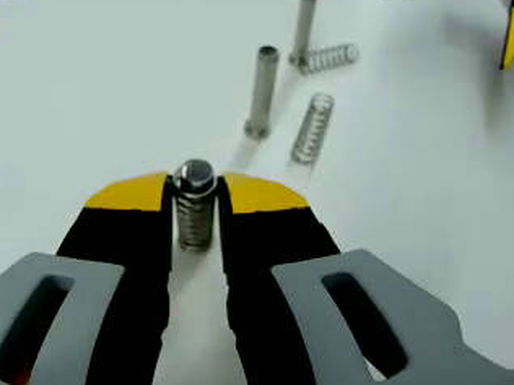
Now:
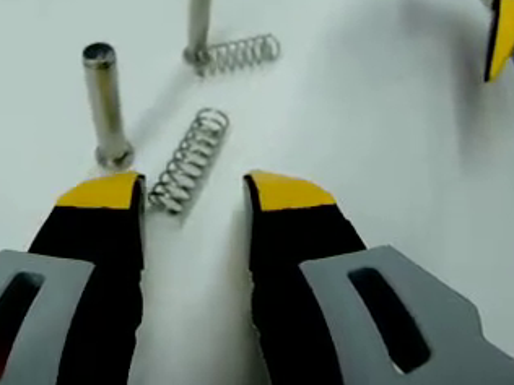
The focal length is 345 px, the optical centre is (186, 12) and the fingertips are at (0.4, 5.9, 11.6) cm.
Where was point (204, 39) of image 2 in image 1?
[305, 47]
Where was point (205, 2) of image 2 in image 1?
[309, 20]
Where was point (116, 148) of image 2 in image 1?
[263, 121]
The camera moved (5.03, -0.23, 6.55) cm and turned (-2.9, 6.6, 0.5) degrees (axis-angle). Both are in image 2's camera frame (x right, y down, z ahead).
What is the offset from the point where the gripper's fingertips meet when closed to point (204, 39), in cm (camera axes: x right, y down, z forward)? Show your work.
Same point in image 1: (305, 47)
Lens distortion: too large to triangulate
Estimated depth ≈ 19.6 cm
Right of the camera = (x - centre x) × depth / focal length = (204 - 186) × 19.6 / 345 = 1.0 cm
Down from the camera = (y - centre y) × depth / focal length = (39 - 12) × 19.6 / 345 = 1.5 cm
Offset = (right, down, depth) - fingertips = (1.0, 1.5, 19.6) - (0.4, 5.9, 11.6) = (0.6, -4.4, 8.0) cm
Between the fingers? no
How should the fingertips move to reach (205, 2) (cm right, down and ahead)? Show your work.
Same point in image 1: (309, 20)
Lens distortion: too large to triangulate
Estimated depth ≈ 18.3 cm
Right of the camera = (x - centre x) × depth / focal length = (205 - 186) × 18.3 / 345 = 1.0 cm
Down from the camera = (y - centre y) × depth / focal length = (2 - 12) × 18.3 / 345 = -0.5 cm
Offset = (right, down, depth) - fingertips = (1.0, -0.5, 18.3) - (0.4, 5.9, 11.6) = (0.6, -6.4, 6.7) cm
Between the fingers? no
